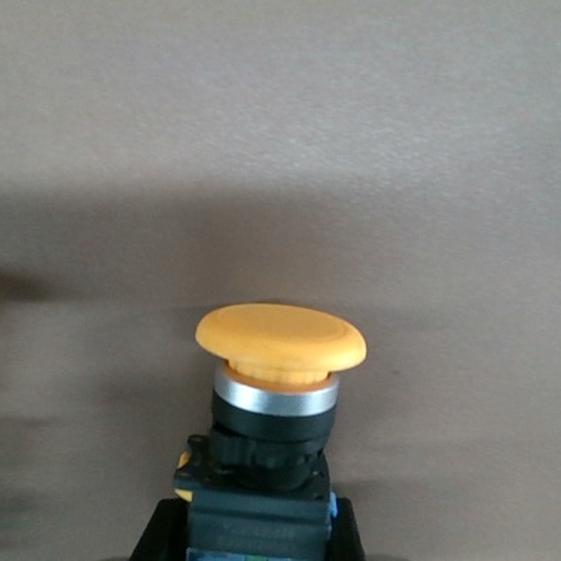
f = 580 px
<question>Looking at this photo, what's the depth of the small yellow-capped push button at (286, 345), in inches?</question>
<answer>5.1 inches.</answer>
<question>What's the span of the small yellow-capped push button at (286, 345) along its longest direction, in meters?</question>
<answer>0.040 meters.</answer>
